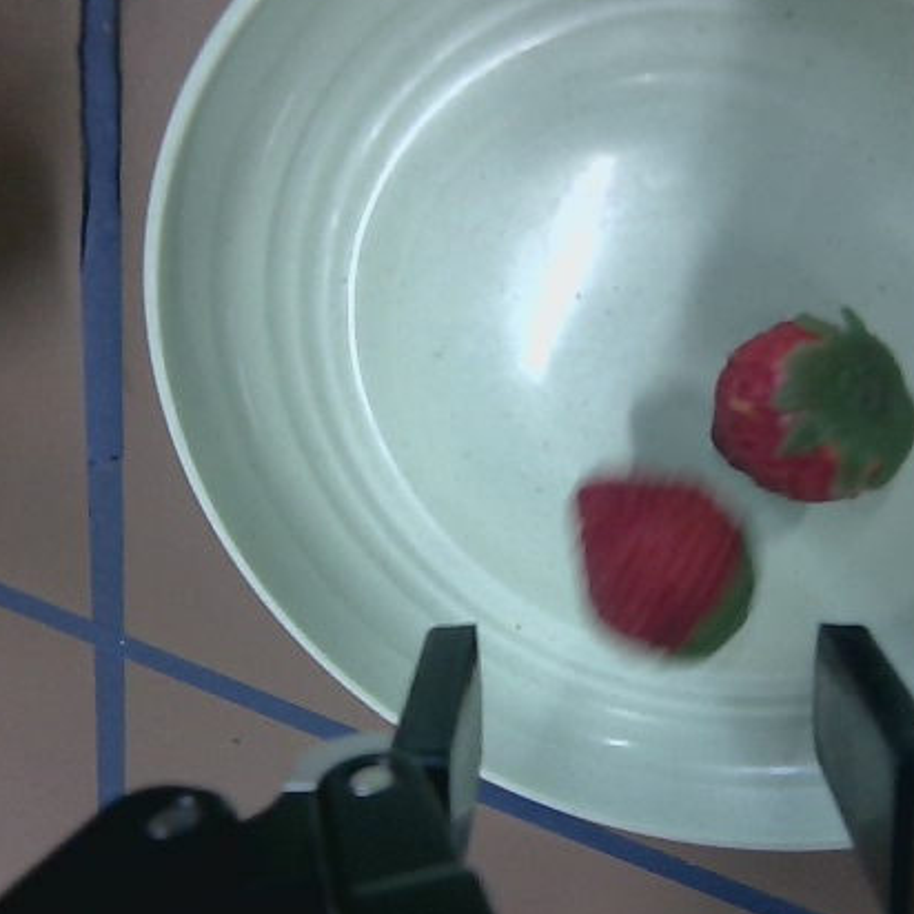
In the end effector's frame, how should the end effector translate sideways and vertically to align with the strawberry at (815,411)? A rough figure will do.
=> right by 3 centimetres; up by 4 centimetres
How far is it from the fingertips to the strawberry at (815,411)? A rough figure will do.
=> 5 centimetres
